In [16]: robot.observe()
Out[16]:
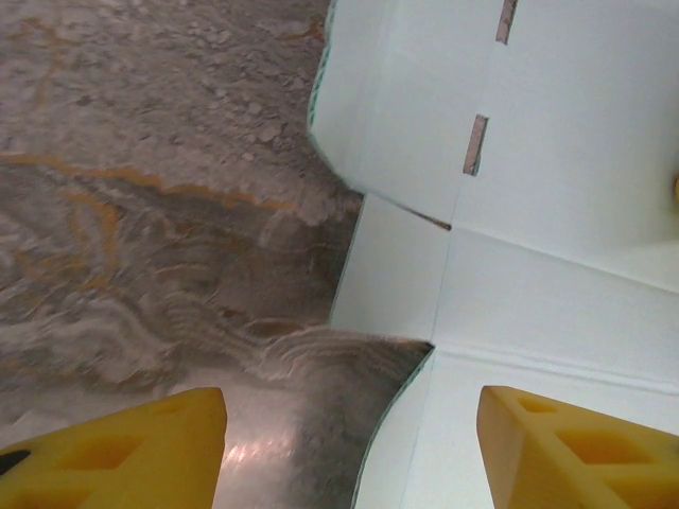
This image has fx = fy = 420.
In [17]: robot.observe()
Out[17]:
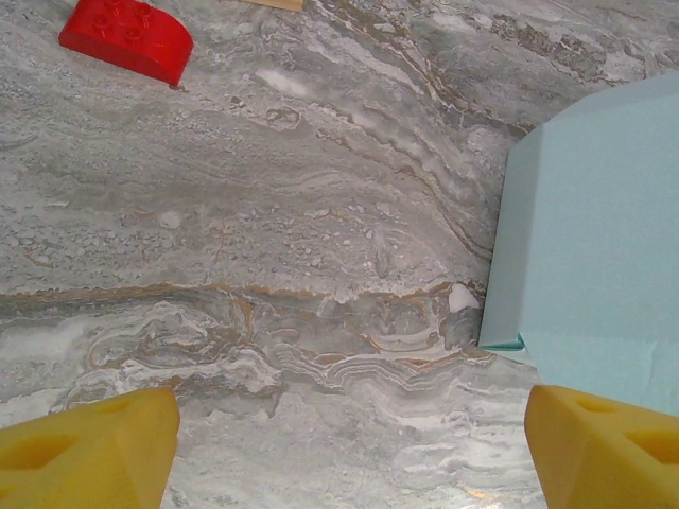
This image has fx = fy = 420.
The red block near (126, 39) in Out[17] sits 22.1 cm from the camera.
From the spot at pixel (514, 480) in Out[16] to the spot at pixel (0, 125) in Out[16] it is 13.5 cm.
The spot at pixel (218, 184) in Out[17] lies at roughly 23.7 cm from the camera.
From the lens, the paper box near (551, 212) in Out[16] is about 15.1 cm away.
